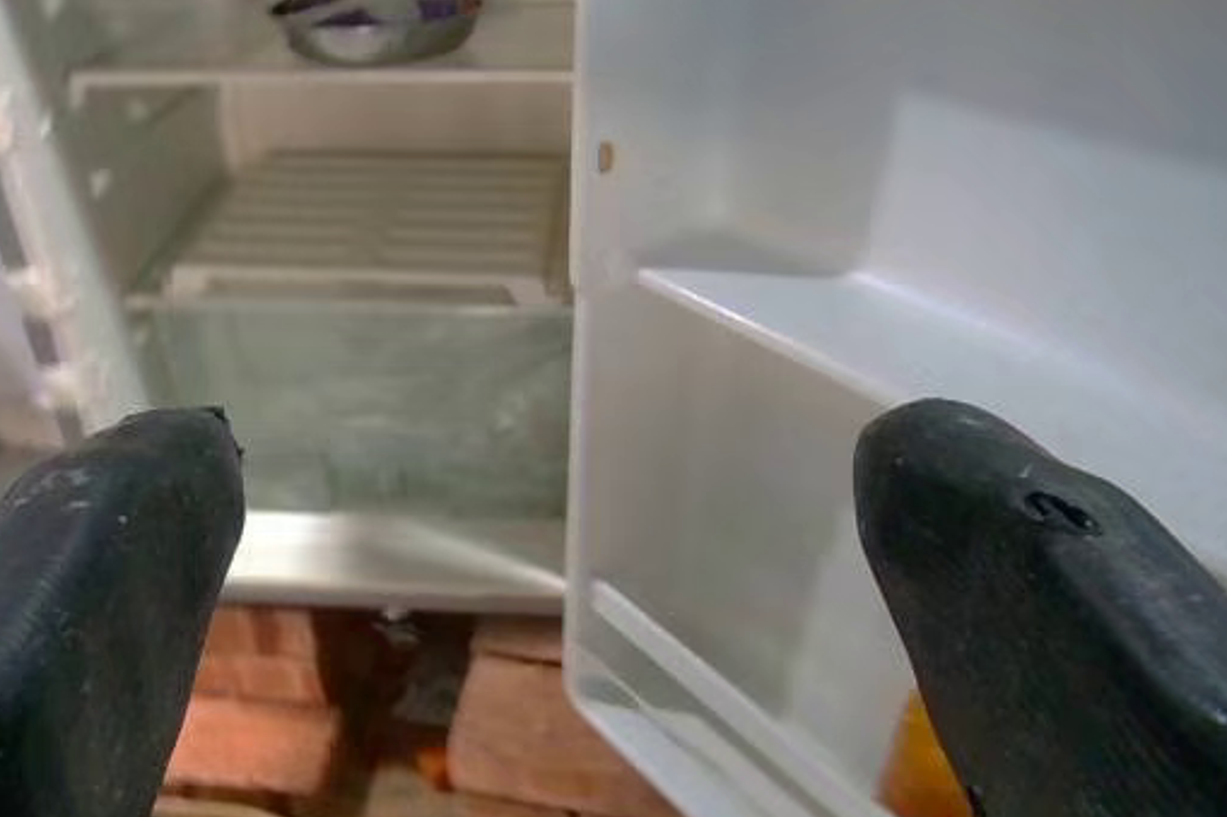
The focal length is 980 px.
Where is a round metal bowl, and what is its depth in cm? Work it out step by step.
Position in the image: (370, 18)
Edges: (288, 40), (483, 4)
Size in pixels = sqrt((483 - 288)^2 + (40 - 4)^2) = 198 px
Real size ≈ 14.5 cm
Depth = focal length * real size / size in pixels = 980 * 14.5 / 198 = 71.8 cm
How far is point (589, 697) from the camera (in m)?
0.700
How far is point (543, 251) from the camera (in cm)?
82.9
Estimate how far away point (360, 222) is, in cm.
86.5
